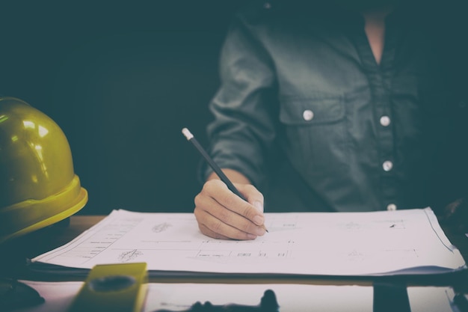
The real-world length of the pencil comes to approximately 7 inches.
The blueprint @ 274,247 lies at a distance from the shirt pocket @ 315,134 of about 15 inches.
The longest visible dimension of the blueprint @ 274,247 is 20 inches.
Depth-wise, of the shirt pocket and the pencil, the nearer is the pencil.
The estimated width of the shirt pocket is 4 inches.
